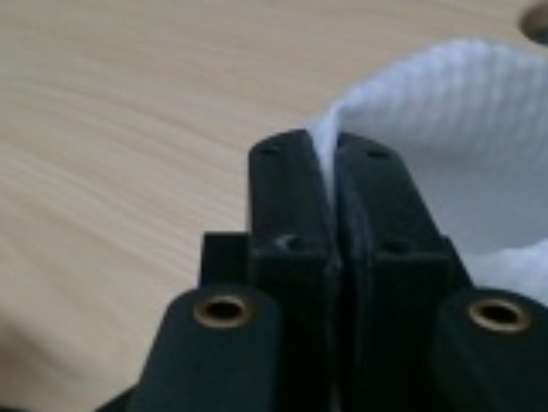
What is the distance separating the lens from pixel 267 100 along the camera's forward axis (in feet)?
1.293

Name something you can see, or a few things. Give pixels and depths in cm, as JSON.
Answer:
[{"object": "white tissue", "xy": [515, 151], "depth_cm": 12.4}]

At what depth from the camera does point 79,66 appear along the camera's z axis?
1.513 feet

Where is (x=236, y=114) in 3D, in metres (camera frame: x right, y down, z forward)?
(-0.020, -0.049, 0.392)

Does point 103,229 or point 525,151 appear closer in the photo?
point 525,151

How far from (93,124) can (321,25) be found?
0.145 m

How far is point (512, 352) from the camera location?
64mm

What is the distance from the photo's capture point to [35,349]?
31.1cm

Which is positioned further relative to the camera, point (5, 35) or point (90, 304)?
point (5, 35)

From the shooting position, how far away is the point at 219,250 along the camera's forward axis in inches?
3.48

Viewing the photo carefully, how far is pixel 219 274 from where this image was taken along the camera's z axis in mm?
85

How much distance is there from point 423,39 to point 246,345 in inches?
14.26

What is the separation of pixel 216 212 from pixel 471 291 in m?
0.275

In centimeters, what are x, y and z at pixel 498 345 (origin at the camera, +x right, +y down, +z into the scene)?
(1.9, 1.2, 6.5)

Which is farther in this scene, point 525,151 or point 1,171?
point 1,171

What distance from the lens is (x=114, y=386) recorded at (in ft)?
0.954

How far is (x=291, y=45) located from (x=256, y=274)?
364 mm

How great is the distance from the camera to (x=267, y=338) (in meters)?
0.066
